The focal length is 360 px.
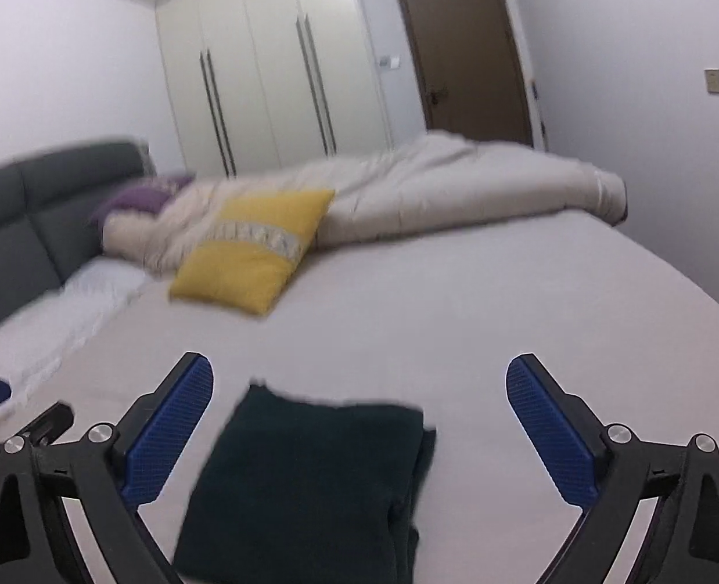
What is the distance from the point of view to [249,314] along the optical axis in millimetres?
1002

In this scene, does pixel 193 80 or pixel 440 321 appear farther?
pixel 193 80

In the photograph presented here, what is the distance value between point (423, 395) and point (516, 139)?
2.64 metres

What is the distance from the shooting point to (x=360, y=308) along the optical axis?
0.93m

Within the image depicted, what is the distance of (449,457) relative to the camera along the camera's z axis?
1.563 feet

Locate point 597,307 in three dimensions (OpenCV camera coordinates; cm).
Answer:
(52.8, 4.8, 66.9)

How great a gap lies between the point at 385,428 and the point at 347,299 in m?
0.56

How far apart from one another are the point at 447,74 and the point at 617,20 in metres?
1.58

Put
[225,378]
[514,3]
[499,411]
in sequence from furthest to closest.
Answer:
[514,3], [225,378], [499,411]

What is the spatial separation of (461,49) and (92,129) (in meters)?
2.76

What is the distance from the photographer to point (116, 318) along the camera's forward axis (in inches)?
43.52

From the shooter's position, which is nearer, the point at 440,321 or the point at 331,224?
the point at 440,321

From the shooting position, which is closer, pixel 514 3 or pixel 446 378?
pixel 446 378

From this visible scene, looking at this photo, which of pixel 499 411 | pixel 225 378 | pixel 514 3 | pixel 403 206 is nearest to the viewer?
pixel 499 411

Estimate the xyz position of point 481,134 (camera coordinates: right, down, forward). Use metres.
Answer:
(0.986, -1.252, 2.560)

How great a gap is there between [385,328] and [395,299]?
13.3 cm

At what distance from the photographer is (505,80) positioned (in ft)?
7.56

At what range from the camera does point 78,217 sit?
1.41 meters

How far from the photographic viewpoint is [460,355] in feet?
2.23

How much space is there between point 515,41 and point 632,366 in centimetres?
275.8

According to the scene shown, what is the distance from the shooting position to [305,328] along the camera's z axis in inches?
34.87

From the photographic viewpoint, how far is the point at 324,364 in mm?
747

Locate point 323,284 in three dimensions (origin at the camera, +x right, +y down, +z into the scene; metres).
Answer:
(-0.110, -0.024, 1.100)
